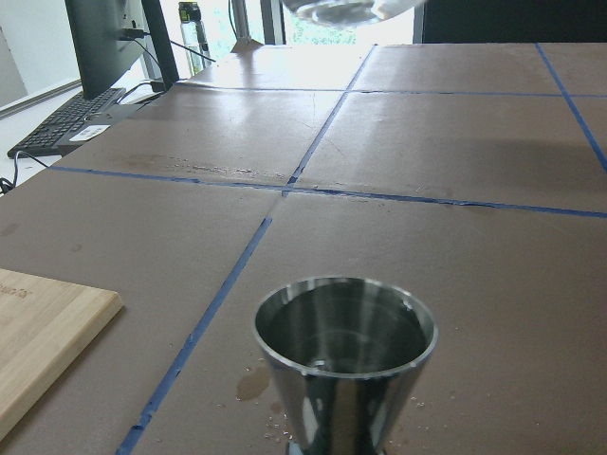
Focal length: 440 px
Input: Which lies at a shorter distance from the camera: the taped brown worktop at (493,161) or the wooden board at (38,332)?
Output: The wooden board
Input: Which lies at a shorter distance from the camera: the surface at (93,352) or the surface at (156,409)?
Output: The surface at (156,409)
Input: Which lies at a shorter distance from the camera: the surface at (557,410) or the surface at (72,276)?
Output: The surface at (557,410)
